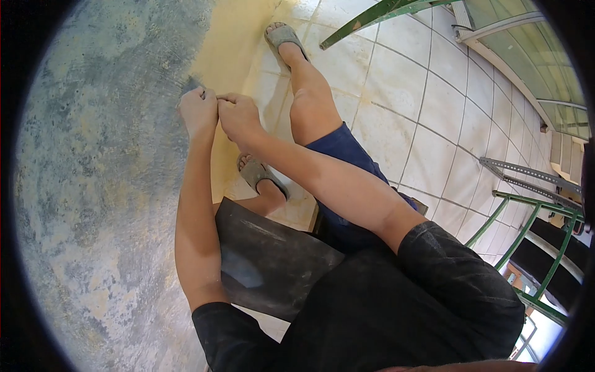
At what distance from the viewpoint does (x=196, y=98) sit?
10.94 inches

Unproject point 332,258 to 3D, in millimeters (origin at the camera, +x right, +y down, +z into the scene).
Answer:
(57, 150, 375)

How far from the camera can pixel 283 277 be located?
1.200 ft

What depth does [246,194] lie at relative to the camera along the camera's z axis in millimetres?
845

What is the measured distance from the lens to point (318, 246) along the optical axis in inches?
15.01

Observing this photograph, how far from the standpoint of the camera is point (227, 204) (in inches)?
12.08

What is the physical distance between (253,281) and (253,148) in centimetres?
25.6

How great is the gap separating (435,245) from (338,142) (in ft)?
0.74

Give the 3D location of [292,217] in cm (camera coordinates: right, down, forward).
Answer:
(-5.7, 14.0, 86.0)

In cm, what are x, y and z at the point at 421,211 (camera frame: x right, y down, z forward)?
(35.4, 7.6, 49.9)

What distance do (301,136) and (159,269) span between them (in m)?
0.51

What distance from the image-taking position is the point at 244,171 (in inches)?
28.89

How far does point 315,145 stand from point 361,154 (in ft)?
0.28

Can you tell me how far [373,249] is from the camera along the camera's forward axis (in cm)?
30.5

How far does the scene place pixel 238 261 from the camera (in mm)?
324

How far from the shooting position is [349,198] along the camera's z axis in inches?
11.51

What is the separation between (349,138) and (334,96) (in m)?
0.49

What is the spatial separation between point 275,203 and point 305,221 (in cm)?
25.0

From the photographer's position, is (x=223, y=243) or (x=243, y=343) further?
(x=223, y=243)
